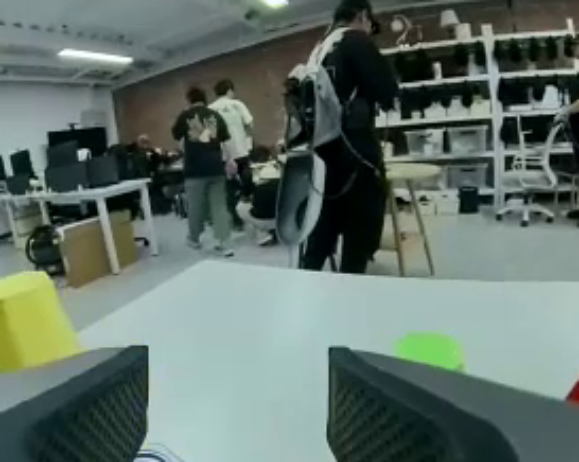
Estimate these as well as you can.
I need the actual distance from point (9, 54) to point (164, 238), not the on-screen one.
345 cm.
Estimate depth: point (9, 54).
294 cm.
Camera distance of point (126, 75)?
502 cm.
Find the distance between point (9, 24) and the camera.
240 cm.
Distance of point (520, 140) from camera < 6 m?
Yes.
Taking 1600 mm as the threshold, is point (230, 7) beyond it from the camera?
Yes.
